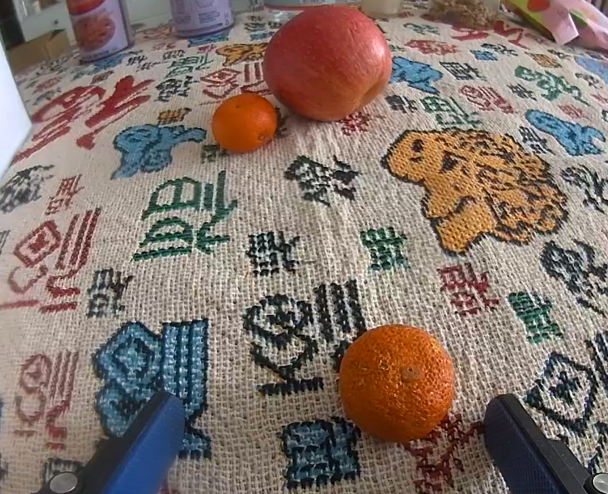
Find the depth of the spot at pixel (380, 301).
Its depth is about 13.8 cm.
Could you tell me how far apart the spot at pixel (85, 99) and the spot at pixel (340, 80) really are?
Around 23.3 cm.
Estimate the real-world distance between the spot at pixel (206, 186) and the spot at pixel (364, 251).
approx 8.4 cm
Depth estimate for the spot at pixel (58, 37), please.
Roughly 201.7 cm from the viewpoint.
